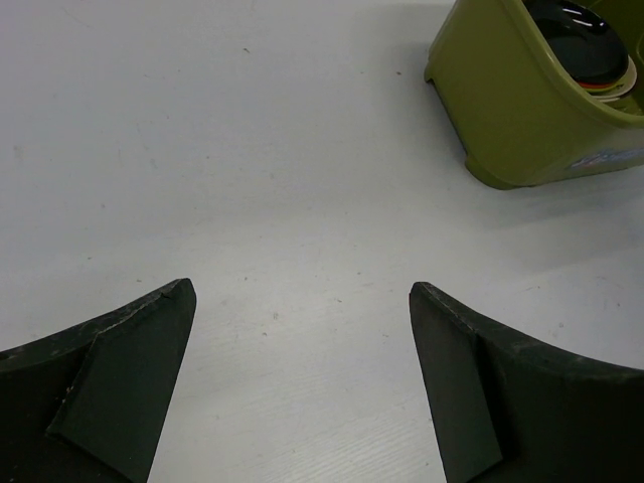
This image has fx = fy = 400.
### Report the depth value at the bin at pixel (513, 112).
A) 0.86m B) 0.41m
B

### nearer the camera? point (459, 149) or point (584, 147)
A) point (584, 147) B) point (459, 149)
A

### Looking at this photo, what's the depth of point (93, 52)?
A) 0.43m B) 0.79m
A

